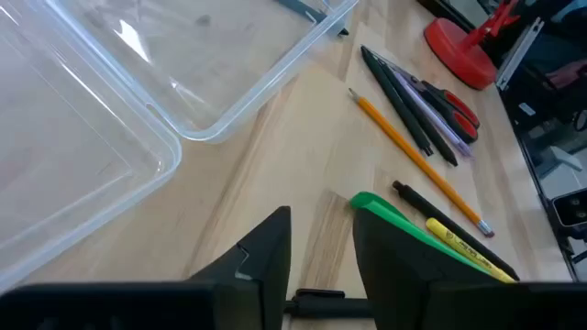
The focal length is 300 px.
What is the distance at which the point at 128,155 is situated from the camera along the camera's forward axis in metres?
0.15

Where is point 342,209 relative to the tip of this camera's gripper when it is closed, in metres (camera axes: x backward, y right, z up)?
(-0.097, 0.022, -0.009)

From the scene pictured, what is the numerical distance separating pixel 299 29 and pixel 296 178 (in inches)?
6.89

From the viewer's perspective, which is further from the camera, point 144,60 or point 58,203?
point 144,60

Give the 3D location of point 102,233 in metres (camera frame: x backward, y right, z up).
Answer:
(-0.127, -0.084, -0.028)

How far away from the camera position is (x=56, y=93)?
0.15 m

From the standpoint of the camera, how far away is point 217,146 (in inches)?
7.05

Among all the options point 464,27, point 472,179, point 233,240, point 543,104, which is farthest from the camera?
point 543,104

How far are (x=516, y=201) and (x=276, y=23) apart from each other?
0.35 metres

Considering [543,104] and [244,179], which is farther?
[543,104]

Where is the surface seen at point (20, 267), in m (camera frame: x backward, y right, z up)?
(-0.109, -0.102, -0.037)

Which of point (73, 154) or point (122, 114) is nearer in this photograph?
point (73, 154)

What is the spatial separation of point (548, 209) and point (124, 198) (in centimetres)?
48.6

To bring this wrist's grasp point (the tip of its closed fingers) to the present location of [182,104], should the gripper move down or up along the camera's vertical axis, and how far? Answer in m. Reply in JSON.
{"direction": "up", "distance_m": 0.059}

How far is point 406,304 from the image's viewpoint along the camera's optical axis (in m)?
0.07

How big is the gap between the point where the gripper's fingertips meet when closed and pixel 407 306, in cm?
4.8

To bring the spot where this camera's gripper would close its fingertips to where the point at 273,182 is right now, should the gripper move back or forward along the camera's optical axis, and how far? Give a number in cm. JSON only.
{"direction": "forward", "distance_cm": 7.8}

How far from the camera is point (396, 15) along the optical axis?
493mm

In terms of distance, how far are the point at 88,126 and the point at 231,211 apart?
8.3 cm

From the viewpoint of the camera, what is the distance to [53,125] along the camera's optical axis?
0.14m

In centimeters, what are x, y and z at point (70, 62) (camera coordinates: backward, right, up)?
(-15.8, -12.1, 5.7)

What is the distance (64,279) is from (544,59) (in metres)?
0.96

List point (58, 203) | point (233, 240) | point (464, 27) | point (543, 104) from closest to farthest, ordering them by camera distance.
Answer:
1. point (58, 203)
2. point (233, 240)
3. point (464, 27)
4. point (543, 104)

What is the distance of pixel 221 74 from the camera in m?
0.21

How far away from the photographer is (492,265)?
249 mm

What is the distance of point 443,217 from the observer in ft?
0.82

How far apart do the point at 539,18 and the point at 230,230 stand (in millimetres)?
749
